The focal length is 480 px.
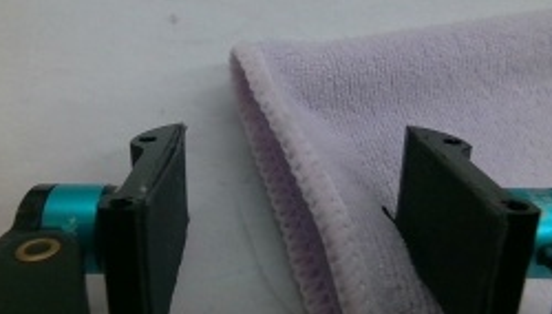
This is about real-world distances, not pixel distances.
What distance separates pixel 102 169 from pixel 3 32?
49 millimetres

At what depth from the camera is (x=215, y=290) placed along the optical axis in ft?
0.336

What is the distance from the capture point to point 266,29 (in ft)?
0.443

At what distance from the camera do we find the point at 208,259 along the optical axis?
105 millimetres

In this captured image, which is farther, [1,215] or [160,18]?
[160,18]

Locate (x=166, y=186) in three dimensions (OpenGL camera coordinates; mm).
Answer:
(-17, -5, -76)

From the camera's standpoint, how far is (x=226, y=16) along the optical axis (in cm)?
13.5

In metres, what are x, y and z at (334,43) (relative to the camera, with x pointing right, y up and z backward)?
(0.014, 0.027, -0.116)

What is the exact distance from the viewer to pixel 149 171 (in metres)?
0.074

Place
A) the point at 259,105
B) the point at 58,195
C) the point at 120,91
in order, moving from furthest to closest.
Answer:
the point at 120,91 > the point at 259,105 > the point at 58,195

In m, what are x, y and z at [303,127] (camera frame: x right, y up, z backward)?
(0.005, 0.006, -0.098)

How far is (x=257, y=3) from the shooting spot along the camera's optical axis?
0.139m

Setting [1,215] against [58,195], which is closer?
[58,195]

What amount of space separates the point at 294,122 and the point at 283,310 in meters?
0.040

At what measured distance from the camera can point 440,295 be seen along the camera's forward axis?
82 mm

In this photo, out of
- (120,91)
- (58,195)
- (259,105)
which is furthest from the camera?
(120,91)

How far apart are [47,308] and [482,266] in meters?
0.059

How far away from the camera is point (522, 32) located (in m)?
0.124

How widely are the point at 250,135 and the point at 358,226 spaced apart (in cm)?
3.5

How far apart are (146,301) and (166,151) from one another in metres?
0.025

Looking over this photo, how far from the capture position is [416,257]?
90 mm

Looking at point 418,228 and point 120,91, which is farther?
point 120,91
